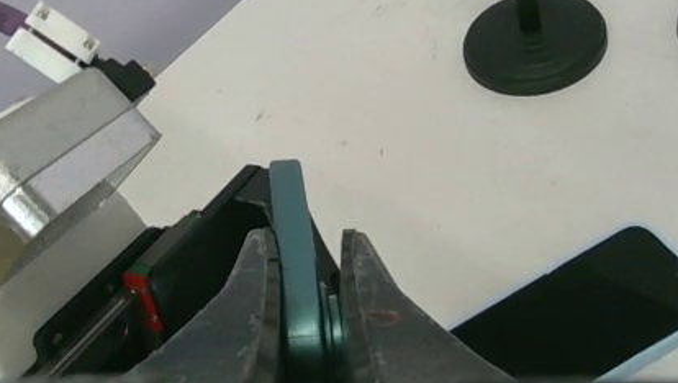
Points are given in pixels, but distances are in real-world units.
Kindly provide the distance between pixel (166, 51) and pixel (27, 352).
66.3 centimeters
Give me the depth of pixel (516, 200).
49.1 centimeters
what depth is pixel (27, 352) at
18.1 centimeters
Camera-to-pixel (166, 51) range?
80.1 centimeters
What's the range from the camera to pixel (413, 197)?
52.1 centimeters
